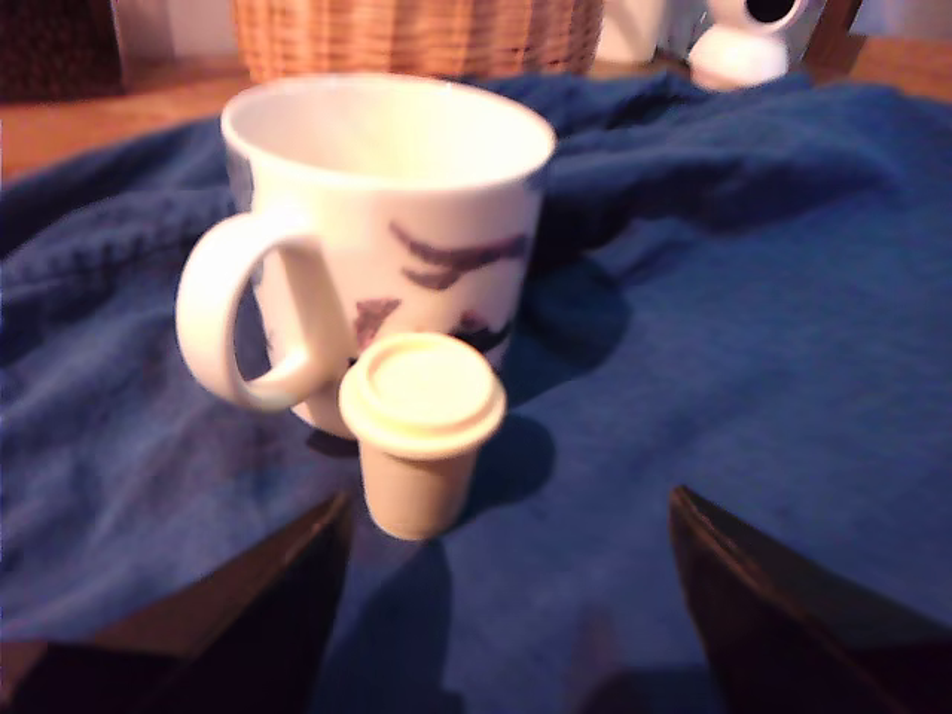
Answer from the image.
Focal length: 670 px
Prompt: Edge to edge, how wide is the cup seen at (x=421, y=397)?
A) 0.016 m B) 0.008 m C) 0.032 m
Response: C

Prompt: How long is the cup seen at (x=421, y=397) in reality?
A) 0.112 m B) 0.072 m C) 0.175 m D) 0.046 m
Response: D

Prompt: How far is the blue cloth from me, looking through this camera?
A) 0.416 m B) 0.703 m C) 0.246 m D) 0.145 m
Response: C

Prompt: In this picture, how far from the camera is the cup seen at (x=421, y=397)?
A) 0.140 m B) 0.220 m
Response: A

